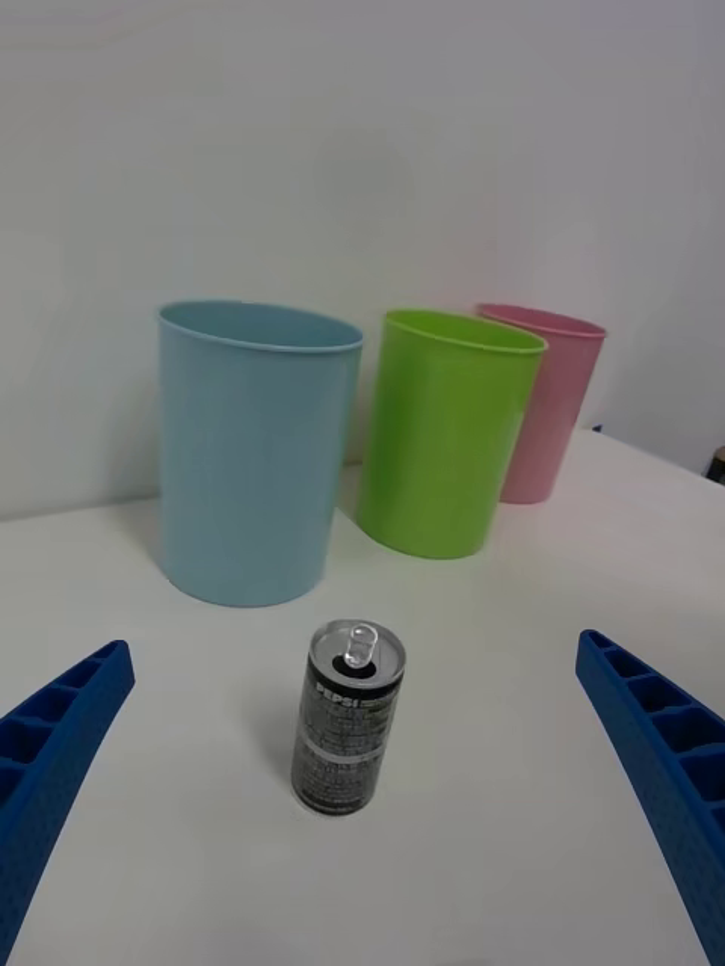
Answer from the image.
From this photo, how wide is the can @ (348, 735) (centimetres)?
5.0 centimetres.
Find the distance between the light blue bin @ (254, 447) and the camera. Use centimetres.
42.6 centimetres.
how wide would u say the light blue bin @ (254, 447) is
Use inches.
5.6 inches.
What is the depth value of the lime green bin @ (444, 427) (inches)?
21.4 inches.
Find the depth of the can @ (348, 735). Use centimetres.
31.0 centimetres.
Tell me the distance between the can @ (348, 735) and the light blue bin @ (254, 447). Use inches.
8.2 inches.
